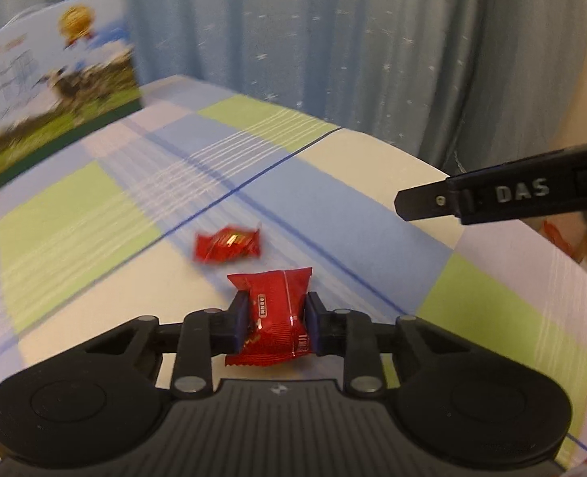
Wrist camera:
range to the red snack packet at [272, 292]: 146 mm
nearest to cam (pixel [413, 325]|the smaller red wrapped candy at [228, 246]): pixel [413, 325]
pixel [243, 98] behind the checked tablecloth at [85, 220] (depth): 173 mm
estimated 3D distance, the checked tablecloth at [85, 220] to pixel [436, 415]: 275 mm
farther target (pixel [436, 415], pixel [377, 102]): pixel [377, 102]
